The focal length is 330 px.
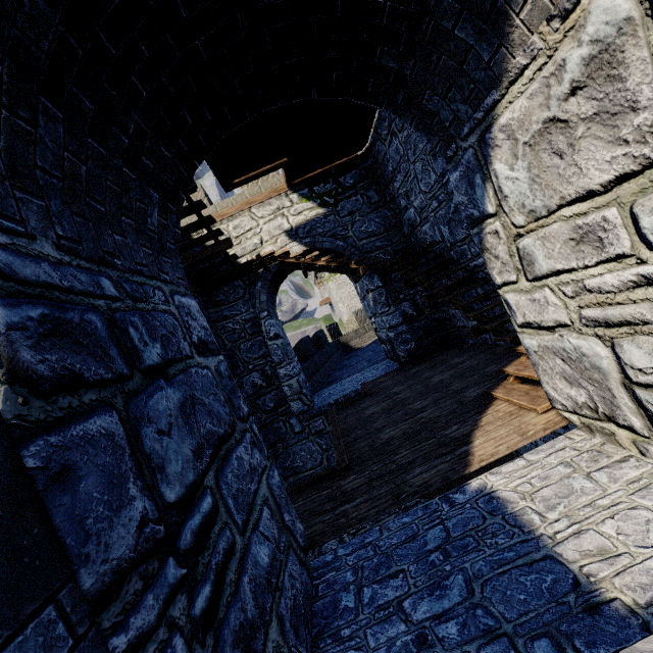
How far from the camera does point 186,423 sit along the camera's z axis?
1.91 m

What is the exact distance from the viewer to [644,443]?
2438 millimetres

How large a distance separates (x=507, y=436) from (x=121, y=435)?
145 inches

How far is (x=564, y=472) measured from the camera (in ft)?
8.90

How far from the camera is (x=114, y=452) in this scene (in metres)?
1.28

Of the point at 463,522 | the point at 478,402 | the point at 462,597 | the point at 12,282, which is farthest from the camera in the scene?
the point at 478,402

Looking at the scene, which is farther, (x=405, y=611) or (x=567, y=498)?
(x=567, y=498)

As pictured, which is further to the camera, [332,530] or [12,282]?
[332,530]

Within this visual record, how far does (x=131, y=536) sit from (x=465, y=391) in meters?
5.12

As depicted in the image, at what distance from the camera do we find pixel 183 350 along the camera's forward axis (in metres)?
2.33

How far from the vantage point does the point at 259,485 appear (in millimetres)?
2588

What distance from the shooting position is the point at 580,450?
2887 mm

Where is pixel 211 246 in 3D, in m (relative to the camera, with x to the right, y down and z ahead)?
(-2.47, -1.72, 7.02)

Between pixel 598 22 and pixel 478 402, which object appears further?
pixel 478 402

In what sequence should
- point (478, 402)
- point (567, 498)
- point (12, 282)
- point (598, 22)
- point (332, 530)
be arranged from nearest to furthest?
point (12, 282) → point (598, 22) → point (567, 498) → point (332, 530) → point (478, 402)

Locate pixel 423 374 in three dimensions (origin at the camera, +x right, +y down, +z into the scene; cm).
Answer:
(219, 109, 735)

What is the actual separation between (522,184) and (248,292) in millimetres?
7565

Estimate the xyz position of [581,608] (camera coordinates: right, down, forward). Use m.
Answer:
(1.35, 1.50, 1.74)

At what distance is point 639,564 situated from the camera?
1813mm

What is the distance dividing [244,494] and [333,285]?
1687 inches

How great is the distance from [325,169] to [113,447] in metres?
9.28

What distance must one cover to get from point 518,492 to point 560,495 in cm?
31

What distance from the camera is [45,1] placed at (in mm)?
1438
